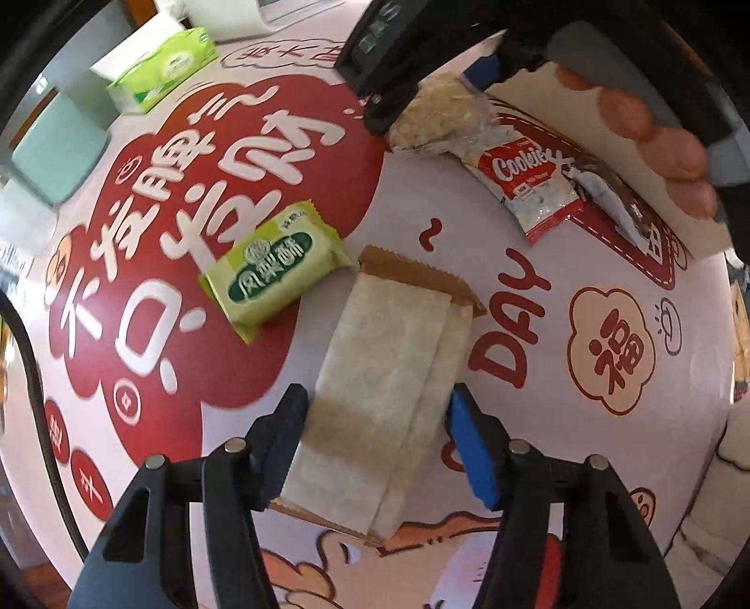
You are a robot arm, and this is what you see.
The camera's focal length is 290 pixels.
<question>Measure the width of the long beige wrapped snack bar from the image. (in inches) No need to be exact.</question>
<answer>2</answer>
<question>What's the spatial distance between the green pineapple-cake packet located at (274, 267) and the long beige wrapped snack bar located at (388, 375) in inches? No need to be exact.</question>
<answer>3</answer>
<question>What's the z-distance of the green pineapple-cake packet from the camera in inches? No need to be exact.</question>
<answer>5</answer>
